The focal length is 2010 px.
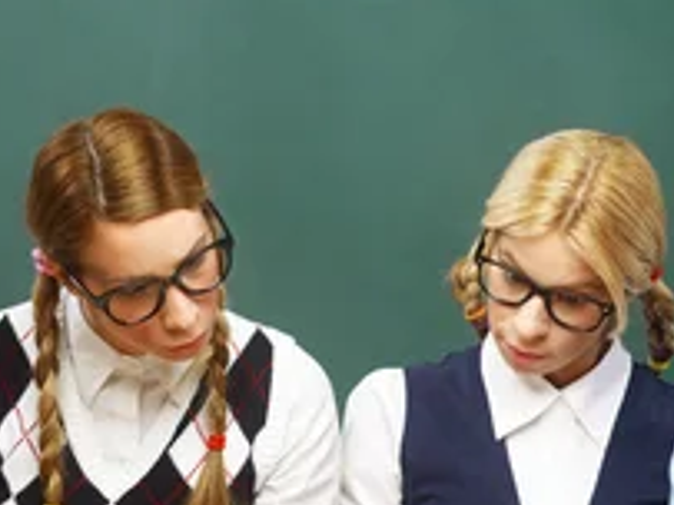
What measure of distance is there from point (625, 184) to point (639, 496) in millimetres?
426

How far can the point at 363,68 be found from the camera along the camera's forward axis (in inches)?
144

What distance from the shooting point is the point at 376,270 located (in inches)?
144

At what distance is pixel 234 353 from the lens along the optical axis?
2.72 meters

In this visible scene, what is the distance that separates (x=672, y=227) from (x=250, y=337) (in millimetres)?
1192

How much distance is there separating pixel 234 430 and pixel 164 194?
0.35m

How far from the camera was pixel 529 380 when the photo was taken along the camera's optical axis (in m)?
2.82

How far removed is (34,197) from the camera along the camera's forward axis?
2626 millimetres

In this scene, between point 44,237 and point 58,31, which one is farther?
point 58,31

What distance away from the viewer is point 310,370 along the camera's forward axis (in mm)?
2754

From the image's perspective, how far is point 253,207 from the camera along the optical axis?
3661 mm

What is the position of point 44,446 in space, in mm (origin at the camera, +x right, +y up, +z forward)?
(-382, -253, 2631)

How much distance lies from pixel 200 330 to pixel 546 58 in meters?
1.32

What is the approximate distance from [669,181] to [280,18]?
77cm

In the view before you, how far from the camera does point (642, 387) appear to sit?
2.86 m

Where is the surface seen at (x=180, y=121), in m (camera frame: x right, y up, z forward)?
(-0.28, 0.24, 3.66)

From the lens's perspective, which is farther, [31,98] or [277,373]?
[31,98]

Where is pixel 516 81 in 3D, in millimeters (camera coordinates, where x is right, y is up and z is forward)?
(326, 311, 3669)

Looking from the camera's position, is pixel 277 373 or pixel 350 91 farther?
pixel 350 91

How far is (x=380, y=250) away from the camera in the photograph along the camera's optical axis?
3.66m

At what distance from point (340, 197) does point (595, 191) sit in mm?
1002
